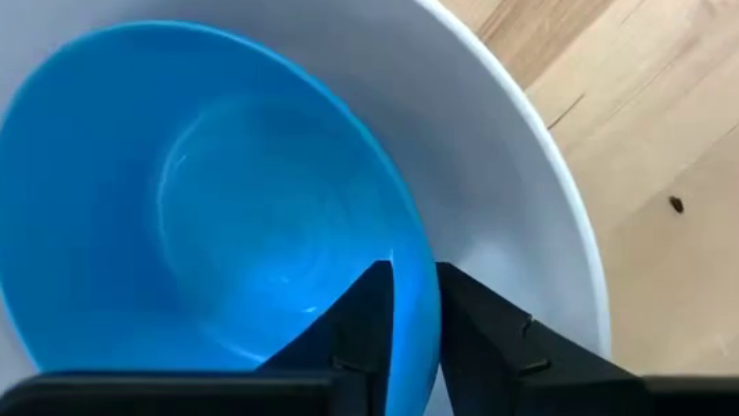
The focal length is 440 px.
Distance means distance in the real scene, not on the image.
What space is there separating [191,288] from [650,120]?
0.484 feet

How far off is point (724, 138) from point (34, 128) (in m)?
0.176

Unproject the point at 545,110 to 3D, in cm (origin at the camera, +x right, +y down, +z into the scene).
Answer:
(4.8, -2.7, 11.8)

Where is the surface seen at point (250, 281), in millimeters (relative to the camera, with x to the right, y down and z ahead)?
(-39, 24, 145)

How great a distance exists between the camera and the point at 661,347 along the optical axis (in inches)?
4.82

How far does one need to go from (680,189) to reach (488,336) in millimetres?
81

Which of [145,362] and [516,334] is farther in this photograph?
[145,362]

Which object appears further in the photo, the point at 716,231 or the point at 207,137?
the point at 207,137

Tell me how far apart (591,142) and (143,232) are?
140 mm

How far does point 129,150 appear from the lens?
13.3cm

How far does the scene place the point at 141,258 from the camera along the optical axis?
14.6 centimetres

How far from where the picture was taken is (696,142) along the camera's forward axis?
0.358 feet

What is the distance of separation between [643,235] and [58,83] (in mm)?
157

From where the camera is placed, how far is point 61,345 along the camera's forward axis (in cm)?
12.7

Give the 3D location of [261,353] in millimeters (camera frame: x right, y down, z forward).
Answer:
(-36, 49, 147)

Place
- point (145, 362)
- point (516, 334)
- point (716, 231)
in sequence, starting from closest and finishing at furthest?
point (516, 334) → point (716, 231) → point (145, 362)

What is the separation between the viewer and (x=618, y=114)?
113 millimetres

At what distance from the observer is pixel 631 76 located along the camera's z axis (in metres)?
0.111

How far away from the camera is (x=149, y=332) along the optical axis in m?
0.141

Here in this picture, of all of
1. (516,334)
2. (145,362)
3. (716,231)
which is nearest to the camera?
(516,334)

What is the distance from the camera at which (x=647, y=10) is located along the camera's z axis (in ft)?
0.349

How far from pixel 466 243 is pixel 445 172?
21mm

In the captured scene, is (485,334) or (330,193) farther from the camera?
(330,193)
